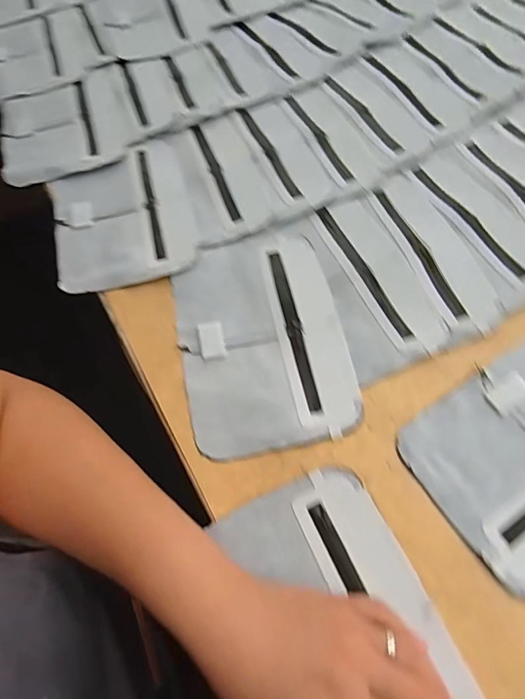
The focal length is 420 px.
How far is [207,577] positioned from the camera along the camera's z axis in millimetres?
229

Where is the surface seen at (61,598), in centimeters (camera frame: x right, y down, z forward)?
(-12.4, 15.4, 26.0)

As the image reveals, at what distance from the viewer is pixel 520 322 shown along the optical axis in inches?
13.55

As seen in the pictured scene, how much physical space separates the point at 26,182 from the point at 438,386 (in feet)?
1.436

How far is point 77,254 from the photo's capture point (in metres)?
0.391

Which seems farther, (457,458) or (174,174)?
(174,174)

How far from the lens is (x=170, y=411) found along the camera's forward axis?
0.326 m

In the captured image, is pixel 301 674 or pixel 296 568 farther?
pixel 296 568

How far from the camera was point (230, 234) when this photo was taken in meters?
0.394

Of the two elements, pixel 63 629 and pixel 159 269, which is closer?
pixel 63 629

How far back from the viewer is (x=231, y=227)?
0.398m

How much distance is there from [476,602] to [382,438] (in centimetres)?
11.3

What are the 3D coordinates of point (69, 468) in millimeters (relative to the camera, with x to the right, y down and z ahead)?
(-121, 75, 264)

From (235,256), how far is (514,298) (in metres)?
0.242

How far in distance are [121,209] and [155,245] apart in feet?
0.194

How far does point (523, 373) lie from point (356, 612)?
215 millimetres

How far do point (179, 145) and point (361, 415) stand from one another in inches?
13.40

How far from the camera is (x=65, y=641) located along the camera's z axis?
24.7cm

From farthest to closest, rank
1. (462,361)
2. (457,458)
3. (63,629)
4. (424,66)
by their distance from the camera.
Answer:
(424,66) > (462,361) > (457,458) > (63,629)

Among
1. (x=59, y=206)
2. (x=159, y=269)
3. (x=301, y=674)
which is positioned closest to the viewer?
(x=301, y=674)

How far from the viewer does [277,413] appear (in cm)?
31.4

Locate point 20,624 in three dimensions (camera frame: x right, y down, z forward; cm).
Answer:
(-12.4, 14.1, 21.7)

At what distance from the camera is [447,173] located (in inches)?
16.61
